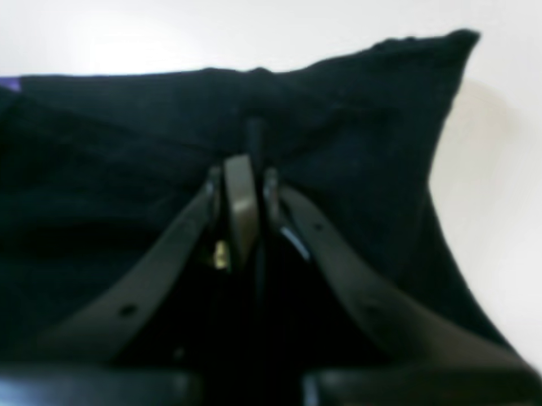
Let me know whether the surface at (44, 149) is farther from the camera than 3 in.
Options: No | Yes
Yes
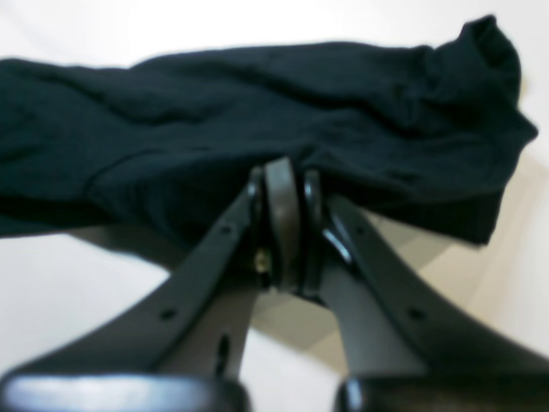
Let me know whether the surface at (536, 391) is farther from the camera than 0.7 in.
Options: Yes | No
Yes
